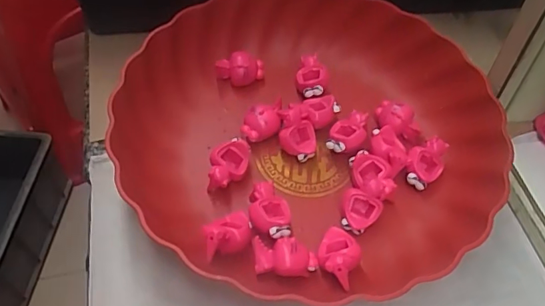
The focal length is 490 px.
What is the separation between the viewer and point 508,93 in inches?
12.47

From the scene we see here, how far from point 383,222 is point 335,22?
0.165 metres

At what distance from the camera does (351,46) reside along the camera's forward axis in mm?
387

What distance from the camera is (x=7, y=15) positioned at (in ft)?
3.063

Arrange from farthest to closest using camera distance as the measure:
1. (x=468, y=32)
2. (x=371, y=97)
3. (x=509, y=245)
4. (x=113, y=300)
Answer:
(x=468, y=32)
(x=371, y=97)
(x=509, y=245)
(x=113, y=300)

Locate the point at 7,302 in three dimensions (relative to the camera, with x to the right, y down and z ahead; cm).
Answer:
(-51.2, 28.9, 96.0)

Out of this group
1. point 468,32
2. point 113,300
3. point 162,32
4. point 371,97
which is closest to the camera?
point 113,300

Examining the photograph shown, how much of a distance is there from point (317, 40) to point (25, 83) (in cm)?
94.2

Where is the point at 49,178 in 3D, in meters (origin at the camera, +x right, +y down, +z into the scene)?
(-0.480, 0.055, 1.064)

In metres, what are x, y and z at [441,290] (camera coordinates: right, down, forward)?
(0.100, 0.082, 0.288)

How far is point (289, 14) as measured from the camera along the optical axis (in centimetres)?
38.7

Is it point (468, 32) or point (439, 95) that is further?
point (468, 32)

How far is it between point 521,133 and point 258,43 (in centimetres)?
20.7

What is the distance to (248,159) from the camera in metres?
0.324

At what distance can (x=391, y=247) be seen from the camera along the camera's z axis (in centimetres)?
30.0

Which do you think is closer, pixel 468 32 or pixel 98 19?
pixel 98 19

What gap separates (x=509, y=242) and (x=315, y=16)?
21.8 centimetres

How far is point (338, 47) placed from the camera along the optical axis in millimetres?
390

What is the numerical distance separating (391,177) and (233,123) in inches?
4.63

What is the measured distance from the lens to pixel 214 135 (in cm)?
34.7

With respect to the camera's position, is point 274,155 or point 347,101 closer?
point 274,155

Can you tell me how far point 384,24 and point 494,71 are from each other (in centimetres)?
9.4

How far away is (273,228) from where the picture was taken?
0.288m
